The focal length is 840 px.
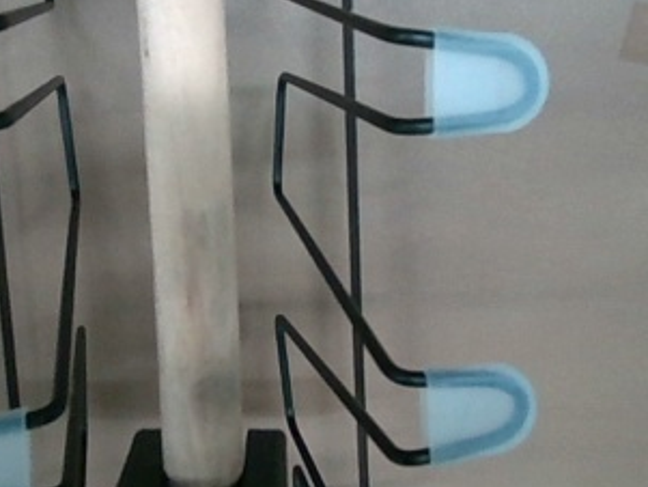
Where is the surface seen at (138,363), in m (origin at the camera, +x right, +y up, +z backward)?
(-0.076, -0.048, -0.342)

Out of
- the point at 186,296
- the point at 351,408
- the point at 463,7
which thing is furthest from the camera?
the point at 351,408

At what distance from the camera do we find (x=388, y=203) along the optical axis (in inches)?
13.30

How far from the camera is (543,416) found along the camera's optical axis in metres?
0.37

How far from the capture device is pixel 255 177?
32.8cm

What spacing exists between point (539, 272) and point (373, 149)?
0.287 feet

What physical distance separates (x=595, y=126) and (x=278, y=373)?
0.534 feet

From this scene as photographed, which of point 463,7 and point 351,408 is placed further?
point 351,408

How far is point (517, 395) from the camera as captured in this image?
0.17 m

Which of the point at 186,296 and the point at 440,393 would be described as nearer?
the point at 186,296

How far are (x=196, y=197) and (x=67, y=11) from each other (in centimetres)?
20.7

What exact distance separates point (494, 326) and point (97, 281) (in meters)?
0.16

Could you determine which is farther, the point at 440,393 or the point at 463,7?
the point at 463,7

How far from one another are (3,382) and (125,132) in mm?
115

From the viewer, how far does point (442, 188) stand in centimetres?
33.9

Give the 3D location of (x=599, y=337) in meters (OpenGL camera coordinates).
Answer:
(0.115, -0.038, -0.365)

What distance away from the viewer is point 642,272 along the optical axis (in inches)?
14.14

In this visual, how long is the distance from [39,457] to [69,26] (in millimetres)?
169

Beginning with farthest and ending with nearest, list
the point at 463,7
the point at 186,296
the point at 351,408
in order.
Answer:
the point at 351,408 → the point at 463,7 → the point at 186,296

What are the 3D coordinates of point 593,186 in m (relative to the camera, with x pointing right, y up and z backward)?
(0.109, 0.024, -0.346)

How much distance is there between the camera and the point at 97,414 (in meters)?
0.34

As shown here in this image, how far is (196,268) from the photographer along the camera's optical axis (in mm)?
129

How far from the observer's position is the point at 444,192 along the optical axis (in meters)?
0.34
